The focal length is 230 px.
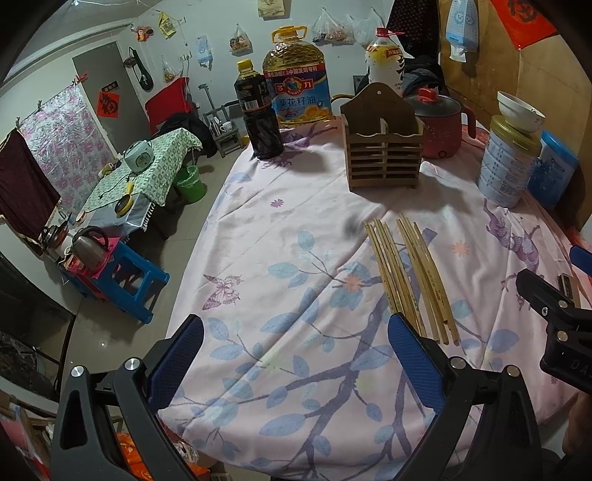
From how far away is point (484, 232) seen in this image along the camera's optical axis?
315 mm

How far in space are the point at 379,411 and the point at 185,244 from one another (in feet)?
5.275

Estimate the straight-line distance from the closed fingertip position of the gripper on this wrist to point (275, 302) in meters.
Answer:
0.189

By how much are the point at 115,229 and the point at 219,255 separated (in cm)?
127.4

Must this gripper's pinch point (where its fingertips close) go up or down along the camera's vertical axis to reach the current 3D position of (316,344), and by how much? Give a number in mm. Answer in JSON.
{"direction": "down", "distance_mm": 82}

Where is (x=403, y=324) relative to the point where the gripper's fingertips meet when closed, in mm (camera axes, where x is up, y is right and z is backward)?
(0, 52, 33)

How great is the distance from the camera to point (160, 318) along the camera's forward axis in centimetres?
118.7

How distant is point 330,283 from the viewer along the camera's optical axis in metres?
0.318

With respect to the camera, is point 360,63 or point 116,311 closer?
point 116,311

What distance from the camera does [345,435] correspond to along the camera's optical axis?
0.190m

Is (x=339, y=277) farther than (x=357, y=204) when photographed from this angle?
No

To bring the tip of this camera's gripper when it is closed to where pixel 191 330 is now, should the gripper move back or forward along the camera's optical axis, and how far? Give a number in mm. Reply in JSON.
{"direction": "back", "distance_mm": 33}

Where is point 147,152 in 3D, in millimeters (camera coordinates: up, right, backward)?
(706, -1071, -1257)

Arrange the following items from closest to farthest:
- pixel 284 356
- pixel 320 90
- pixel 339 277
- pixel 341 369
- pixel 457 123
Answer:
pixel 341 369, pixel 284 356, pixel 339 277, pixel 457 123, pixel 320 90

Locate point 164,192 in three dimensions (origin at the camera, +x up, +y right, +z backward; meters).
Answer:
(0.433, -0.967, -1.412)

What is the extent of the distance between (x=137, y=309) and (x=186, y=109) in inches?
84.77

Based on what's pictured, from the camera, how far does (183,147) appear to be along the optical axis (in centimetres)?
158.8

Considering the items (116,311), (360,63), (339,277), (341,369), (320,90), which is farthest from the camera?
(360,63)

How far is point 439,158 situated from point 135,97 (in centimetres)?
329.4

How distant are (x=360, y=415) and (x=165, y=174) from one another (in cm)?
177.0

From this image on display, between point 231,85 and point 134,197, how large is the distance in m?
1.805

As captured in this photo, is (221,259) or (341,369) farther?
(221,259)

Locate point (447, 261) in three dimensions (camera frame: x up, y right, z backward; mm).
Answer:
(-14, 235, -301)

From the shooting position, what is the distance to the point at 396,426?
186mm

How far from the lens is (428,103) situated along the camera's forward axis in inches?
14.34

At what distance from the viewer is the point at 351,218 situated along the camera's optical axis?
383 mm

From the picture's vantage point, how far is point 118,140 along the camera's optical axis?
1.760 meters
